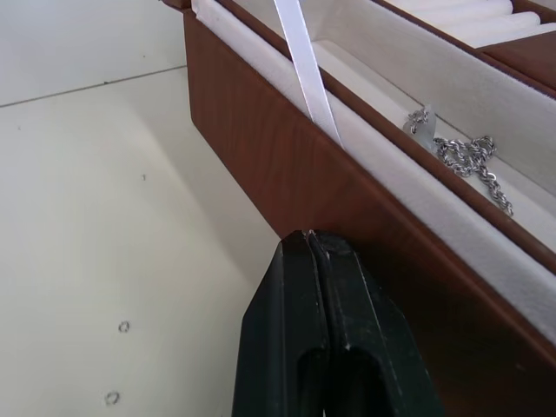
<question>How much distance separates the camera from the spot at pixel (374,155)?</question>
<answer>Estimated at 0.078 m.</answer>
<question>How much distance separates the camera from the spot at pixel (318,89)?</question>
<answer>Estimated at 0.084 m.</answer>
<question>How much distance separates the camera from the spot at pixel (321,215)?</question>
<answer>Estimated at 0.097 m.</answer>
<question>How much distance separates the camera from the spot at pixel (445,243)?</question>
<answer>Estimated at 0.069 m.</answer>
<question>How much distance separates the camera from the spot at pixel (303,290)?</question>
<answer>Estimated at 0.066 m.</answer>
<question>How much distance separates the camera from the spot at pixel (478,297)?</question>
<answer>Estimated at 0.065 m.</answer>
